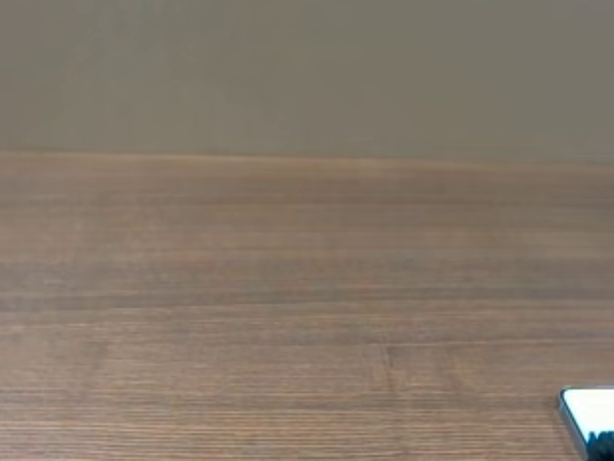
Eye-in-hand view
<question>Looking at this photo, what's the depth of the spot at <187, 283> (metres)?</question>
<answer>0.438 m</answer>
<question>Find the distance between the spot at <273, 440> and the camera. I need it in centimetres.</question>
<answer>32.3 cm</answer>
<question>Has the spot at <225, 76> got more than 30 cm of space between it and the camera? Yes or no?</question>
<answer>yes</answer>
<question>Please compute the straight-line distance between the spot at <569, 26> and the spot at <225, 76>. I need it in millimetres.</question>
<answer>316 mm</answer>
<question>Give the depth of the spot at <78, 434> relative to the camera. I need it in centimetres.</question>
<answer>32.0 cm</answer>
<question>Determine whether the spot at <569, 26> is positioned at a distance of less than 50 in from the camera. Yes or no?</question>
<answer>yes</answer>
